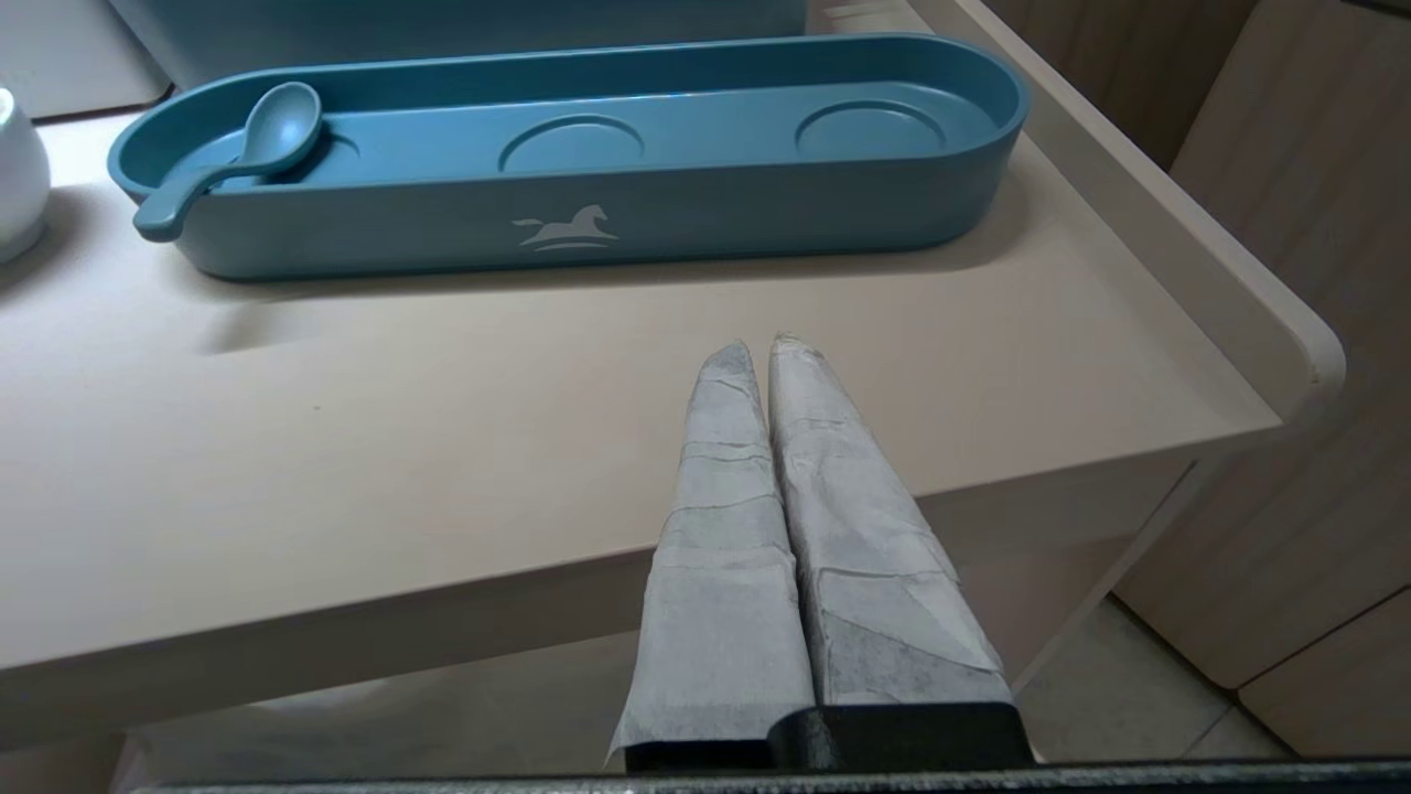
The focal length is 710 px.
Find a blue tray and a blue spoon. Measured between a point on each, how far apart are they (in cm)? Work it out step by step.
Blue tray: pixel (472, 156), depth ≈ 34.7 cm
Blue spoon: pixel (281, 125), depth ≈ 35.8 cm
Difference in the image plane ≈ 10.3 cm
Depth difference = 35.8 - 34.7 = 1.1 cm
Straight-line distance = √(difference in the image plane² + depth difference²) = √(10.3² + 1.1²) = 10.4 cm
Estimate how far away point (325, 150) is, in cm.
36.0
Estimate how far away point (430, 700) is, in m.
0.550
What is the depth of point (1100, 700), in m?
0.992
